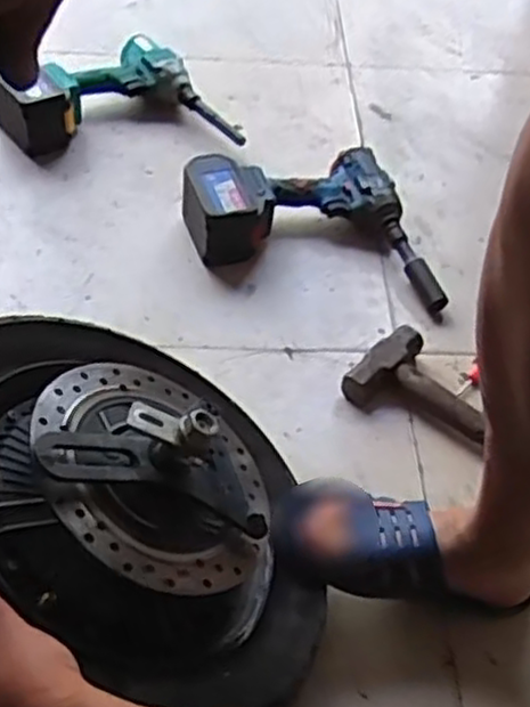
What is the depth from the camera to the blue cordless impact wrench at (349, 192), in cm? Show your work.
Edge pixels: (181, 212), (431, 269)
Actual size parallel to the image plane ~ 30.9 cm
Size in the image = sqrt((431 - 181)**2 + (269 - 212)**2) = 256 px
Focal length ~ 820 px
Distance = focal length * actual size / size in the image = 820 * 30.9 / 256 = 99.0 cm
